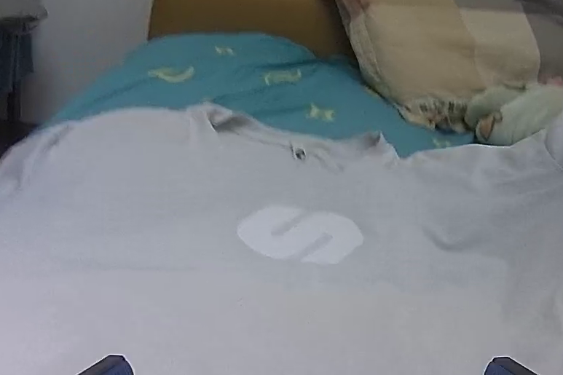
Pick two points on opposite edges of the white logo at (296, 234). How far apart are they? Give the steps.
Real size ≈ 10.0 cm
Opposite edges: (236, 228), (362, 242)
Size in the image = √((362 - 236)² + (242 - 228)²) = 127 px
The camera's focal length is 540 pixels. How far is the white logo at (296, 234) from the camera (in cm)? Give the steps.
Distance from the camera = focal length × real size / size in the image = 540 × 10.0 / 127 = 42.5 cm
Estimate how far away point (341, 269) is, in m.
0.399
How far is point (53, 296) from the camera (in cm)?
32.0
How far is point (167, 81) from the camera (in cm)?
71.2
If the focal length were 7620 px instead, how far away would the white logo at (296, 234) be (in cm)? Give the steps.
Distance from the camera = focal length × real size / size in the image = 7620 × 10.0 / 127 = 600.0 cm
